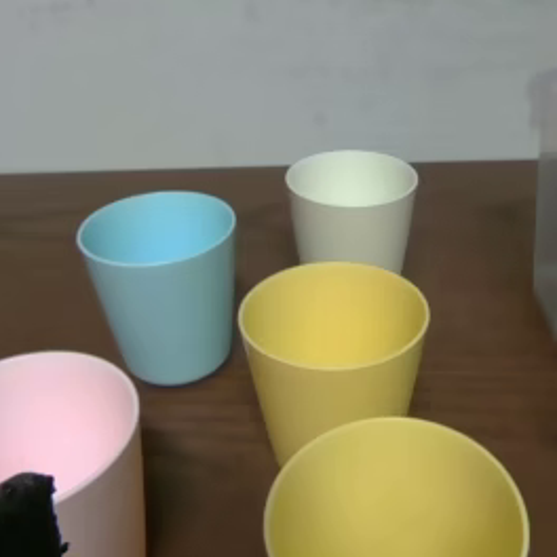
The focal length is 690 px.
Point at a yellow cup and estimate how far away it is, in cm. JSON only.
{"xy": [397, 532], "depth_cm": 24.1}
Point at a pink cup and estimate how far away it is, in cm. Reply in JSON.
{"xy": [36, 412], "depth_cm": 25.9}
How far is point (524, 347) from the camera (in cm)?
39.4
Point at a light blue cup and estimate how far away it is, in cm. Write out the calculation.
Position in the image: (159, 239)
Edge pixels: (157, 193), (157, 382)
Apparent size = 382 - 193 = 189 px
Real size ≈ 9.9 cm
Distance from the camera = focal length · real size / apparent size = 690 · 9.9 / 189 = 36.1 cm
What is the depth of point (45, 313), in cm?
41.3
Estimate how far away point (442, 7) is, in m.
0.542
